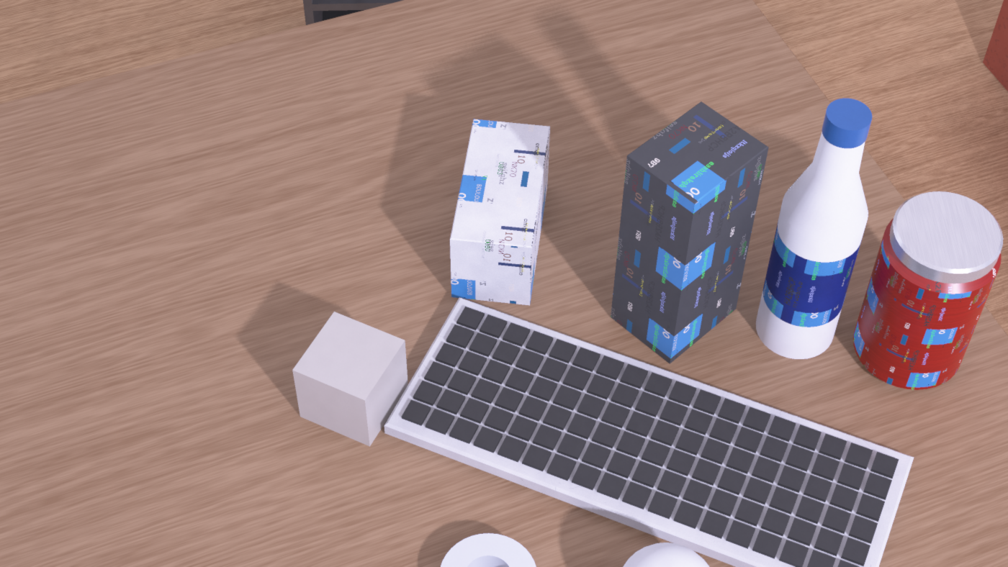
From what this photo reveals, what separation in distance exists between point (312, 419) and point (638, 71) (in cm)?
45.6

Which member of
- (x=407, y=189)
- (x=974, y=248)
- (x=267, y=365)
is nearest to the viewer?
(x=974, y=248)

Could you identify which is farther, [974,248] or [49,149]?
[49,149]

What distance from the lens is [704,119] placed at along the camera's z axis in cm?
108.2

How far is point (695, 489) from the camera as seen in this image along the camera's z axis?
1.08 meters

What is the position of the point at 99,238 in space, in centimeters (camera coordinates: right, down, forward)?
(-32.5, -3.6, 124.8)

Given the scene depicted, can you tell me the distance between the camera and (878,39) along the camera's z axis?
2678 millimetres

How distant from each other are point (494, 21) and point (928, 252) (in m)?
0.51

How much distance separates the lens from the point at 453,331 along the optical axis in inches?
46.11

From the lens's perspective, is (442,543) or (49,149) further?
(49,149)

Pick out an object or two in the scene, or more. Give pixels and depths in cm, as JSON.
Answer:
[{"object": "box", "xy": [685, 229], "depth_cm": 105.8}, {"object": "block", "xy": [351, 378], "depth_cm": 109.2}]

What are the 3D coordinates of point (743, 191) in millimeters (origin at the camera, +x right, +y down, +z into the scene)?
(167, -64, 1080)

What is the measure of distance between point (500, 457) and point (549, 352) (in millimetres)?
101

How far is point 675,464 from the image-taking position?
1.10m

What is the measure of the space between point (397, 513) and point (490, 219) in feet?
0.77

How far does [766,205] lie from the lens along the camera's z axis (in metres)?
1.28

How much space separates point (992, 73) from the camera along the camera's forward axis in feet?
8.60

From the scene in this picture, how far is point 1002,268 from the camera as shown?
7.732ft
